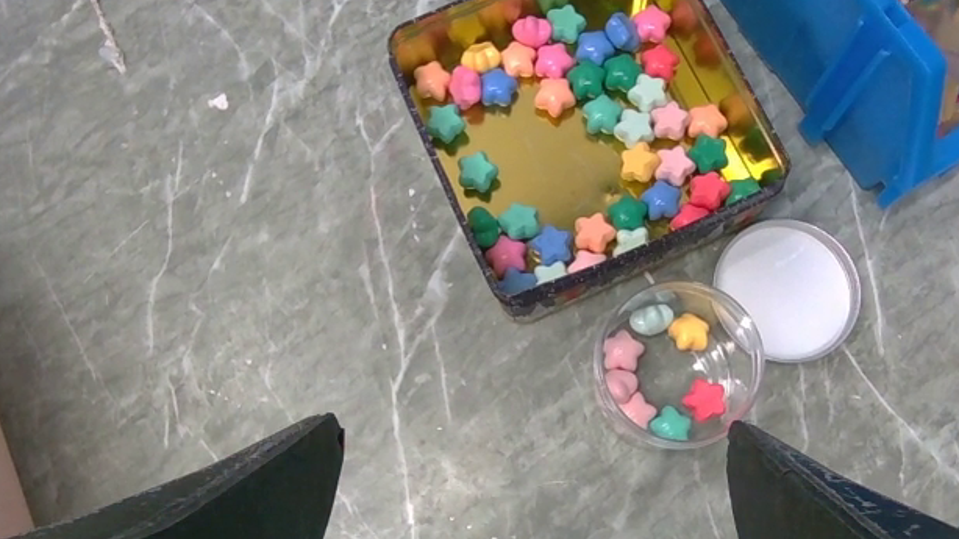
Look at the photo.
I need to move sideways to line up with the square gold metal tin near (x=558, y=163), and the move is 3 mm right.
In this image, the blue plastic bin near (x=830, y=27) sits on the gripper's right.
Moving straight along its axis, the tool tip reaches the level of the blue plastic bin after 270 mm.
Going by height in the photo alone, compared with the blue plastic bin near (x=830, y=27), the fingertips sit lower.
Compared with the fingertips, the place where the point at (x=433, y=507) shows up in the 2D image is lower.
